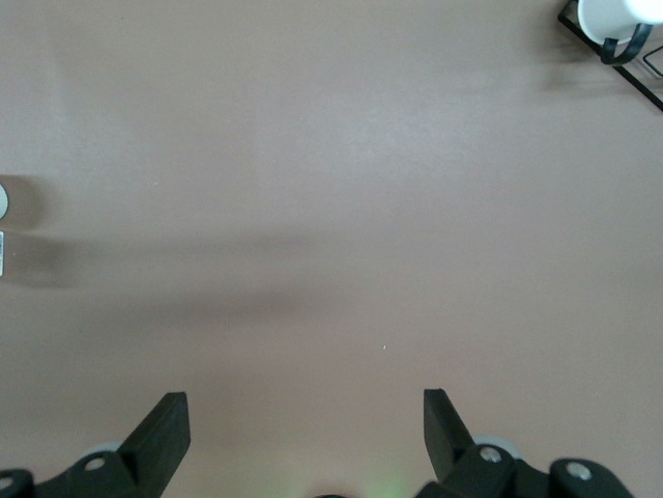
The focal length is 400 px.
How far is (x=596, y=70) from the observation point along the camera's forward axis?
0.57 metres

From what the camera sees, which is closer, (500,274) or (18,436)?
(500,274)

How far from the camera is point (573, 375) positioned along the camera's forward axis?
26.12 inches

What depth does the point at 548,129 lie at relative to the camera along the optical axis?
0.59 meters

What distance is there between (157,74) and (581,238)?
2.242ft

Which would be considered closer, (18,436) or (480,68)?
(480,68)

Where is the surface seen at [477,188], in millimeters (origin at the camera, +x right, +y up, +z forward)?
(216, 94, 605)

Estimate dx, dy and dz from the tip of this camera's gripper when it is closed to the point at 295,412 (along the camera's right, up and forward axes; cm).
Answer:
(-5.4, -21.4, 51.4)

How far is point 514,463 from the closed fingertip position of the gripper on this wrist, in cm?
8.5

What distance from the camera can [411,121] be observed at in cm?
58.7

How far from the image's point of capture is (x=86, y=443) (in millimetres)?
688

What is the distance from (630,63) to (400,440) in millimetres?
678

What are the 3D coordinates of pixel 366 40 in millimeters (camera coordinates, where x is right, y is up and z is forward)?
(45, 297, 566)

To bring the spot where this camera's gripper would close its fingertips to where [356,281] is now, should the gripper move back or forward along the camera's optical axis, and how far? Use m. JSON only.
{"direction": "forward", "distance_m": 0.470}

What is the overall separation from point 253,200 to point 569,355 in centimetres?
57.0

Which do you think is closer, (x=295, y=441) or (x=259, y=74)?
(x=259, y=74)

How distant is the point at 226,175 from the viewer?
602 millimetres

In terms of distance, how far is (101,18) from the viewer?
561 millimetres

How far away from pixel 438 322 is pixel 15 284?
68.1 centimetres

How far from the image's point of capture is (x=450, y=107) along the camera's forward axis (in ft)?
1.91

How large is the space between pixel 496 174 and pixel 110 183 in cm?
58.5

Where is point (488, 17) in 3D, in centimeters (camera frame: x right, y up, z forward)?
(21.7, 32.8, 55.9)

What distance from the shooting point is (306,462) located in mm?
696

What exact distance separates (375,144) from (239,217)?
9.14 inches

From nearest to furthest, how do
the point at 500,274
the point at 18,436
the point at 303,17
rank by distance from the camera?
the point at 303,17 < the point at 500,274 < the point at 18,436

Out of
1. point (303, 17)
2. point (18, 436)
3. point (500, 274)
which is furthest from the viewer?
point (18, 436)

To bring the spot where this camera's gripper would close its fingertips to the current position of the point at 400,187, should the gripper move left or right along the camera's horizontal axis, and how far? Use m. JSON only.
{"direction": "right", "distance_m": 0.111}
